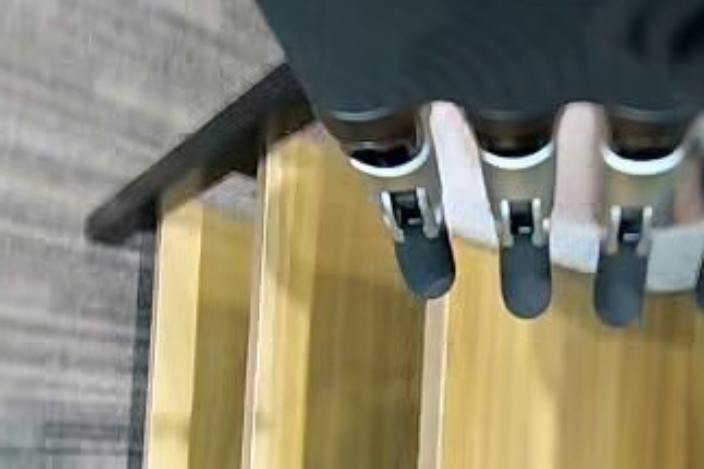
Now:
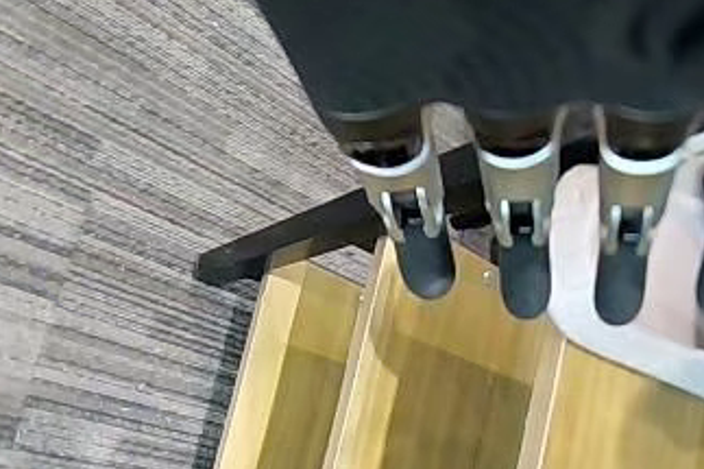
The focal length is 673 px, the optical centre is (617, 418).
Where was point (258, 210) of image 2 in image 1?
[143, 156]
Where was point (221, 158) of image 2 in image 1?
[91, 103]
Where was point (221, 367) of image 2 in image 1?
[136, 333]
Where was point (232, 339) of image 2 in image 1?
[141, 301]
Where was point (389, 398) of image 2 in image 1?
[302, 334]
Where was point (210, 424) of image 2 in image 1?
[136, 393]
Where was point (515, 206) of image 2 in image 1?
on the gripper
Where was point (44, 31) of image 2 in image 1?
out of view
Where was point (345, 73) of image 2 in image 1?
on the gripper
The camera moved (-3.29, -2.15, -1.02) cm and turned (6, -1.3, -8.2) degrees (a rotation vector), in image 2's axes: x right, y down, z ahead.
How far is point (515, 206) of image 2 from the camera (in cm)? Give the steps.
Match in image 1: it moves with the camera, so can't triangulate
Depth by eye: about 15.2 cm
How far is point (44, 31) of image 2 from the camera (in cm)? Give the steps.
Match in image 1: out of view, so can't triangulate
Depth by eye: about 50.3 cm
